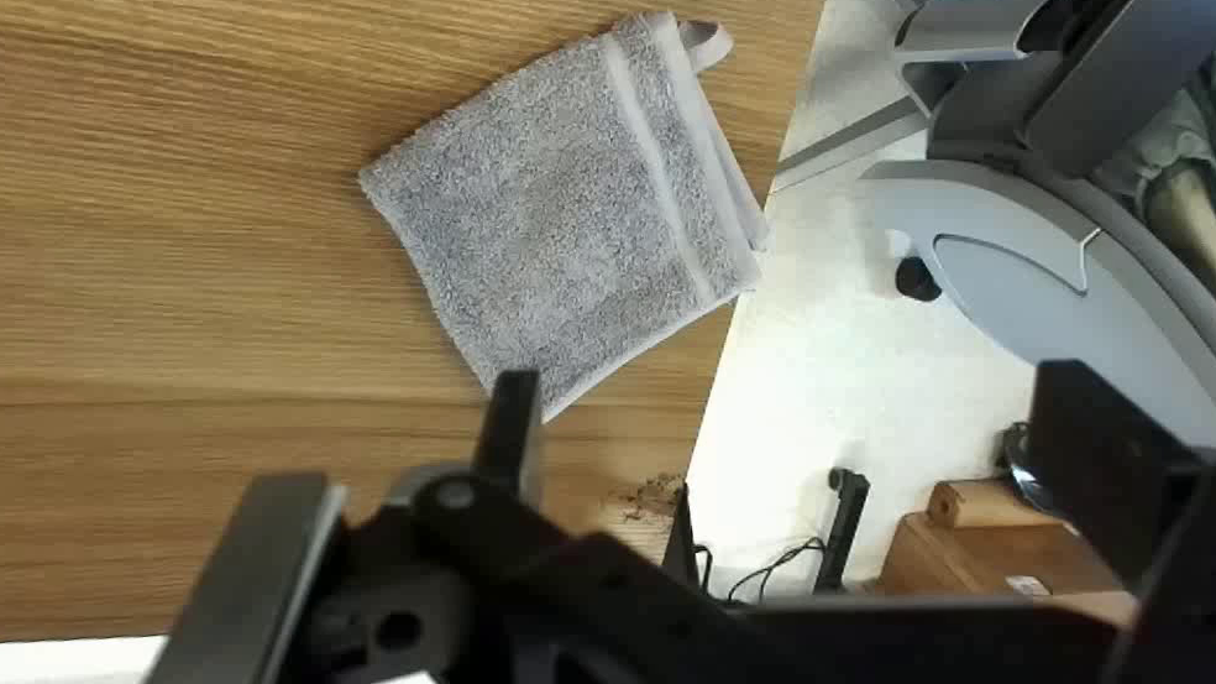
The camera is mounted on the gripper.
Tell me if the towel is wider than 100 mm. (yes/no)

yes

Which of the chair and the towel is the camera farther from?

the chair

